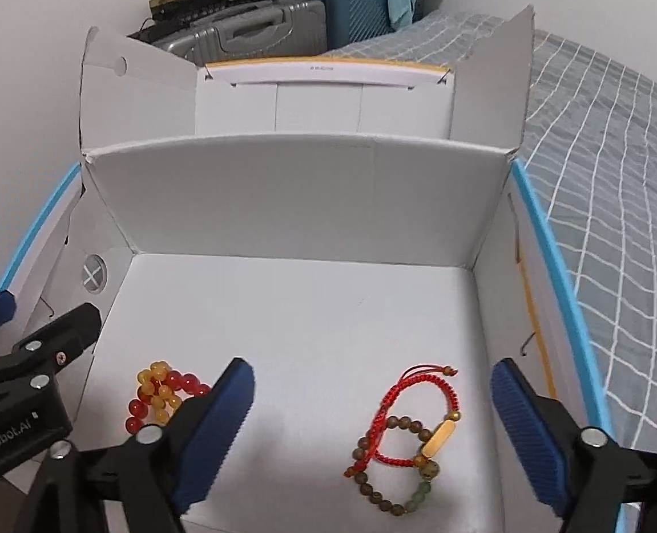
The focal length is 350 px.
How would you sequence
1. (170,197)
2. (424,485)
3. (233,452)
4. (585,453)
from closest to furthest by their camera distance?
(585,453) < (424,485) < (233,452) < (170,197)

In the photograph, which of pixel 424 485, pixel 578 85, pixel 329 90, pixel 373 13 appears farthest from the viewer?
pixel 373 13

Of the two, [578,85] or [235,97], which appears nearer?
[235,97]

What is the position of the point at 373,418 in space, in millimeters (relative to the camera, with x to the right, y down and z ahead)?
(28, 101, 216)

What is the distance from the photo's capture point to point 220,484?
191 mm

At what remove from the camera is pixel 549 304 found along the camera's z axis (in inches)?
5.69

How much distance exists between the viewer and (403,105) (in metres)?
0.405

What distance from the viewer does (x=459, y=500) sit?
17.4 cm

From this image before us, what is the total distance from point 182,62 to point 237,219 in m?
0.266

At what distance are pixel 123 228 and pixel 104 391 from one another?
148 mm

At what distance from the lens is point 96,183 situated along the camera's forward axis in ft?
0.823

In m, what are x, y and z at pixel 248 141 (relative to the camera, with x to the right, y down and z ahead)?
(-0.055, -0.082, 0.219)

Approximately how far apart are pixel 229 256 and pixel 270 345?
3.85 inches

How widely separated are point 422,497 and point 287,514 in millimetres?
84

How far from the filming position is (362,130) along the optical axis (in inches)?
16.55

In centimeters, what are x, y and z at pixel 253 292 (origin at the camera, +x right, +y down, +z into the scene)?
(-6.2, 2.1, 28.5)

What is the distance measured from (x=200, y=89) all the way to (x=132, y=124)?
161 millimetres

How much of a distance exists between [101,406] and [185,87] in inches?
14.92

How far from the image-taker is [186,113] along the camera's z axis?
407 mm

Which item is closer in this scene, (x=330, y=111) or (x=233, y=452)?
(x=233, y=452)

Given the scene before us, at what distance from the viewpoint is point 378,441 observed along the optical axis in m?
0.201

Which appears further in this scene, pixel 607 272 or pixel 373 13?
pixel 373 13

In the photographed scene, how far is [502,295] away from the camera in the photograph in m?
0.214
